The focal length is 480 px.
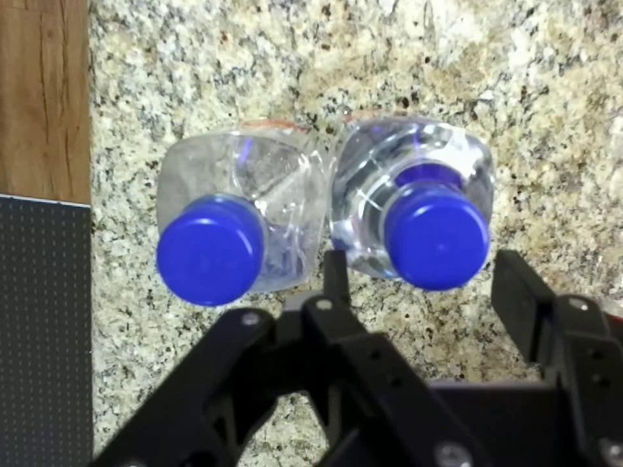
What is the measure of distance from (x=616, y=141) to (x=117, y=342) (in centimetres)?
36.9

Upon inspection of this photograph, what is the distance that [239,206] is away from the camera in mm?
143

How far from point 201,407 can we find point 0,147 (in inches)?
53.03

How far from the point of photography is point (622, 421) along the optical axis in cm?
7.2

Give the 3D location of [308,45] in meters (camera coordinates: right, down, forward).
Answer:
(-0.002, -0.114, 0.289)

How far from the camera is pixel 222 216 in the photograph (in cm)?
13.2

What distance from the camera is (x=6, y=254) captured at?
126.9 centimetres

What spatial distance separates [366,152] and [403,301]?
7.41 inches

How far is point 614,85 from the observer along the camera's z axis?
28.9cm

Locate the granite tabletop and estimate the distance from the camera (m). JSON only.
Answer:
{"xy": [581, 129], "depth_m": 0.297}

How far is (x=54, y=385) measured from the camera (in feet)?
4.50

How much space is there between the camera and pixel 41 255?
4.154ft

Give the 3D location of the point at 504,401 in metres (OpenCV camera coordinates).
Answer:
(0.037, 0.032, 0.089)

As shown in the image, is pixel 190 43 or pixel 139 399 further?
pixel 190 43

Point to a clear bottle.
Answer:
(405, 187)

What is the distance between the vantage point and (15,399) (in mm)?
1387

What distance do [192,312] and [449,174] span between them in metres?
0.24

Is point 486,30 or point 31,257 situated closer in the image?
point 486,30

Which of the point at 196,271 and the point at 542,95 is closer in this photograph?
the point at 196,271
